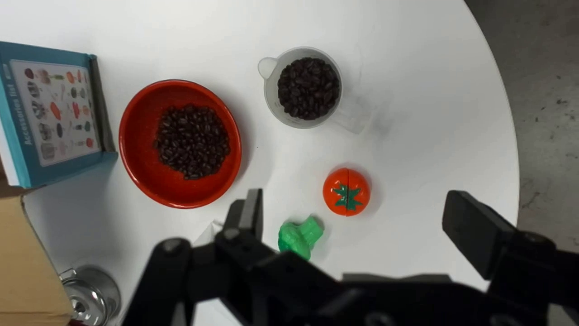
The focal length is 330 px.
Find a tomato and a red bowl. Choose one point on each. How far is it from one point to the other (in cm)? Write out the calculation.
Tomato: at (337, 199), depth: about 40.3 cm
Red bowl: at (181, 144), depth: about 46.1 cm
Difference in the image plane: about 22.0 cm
Depth difference = 46.1 - 40.3 = 5.8 cm
Distance = sqrt(difference in the image plane^2 + depth difference^2) = sqrt(22.0^2 + 5.8^2) = 22.8 cm
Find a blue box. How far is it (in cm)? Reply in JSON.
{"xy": [58, 112], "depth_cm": 39.2}
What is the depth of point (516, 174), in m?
0.41
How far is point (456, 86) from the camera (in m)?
0.40
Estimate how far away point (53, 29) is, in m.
0.47
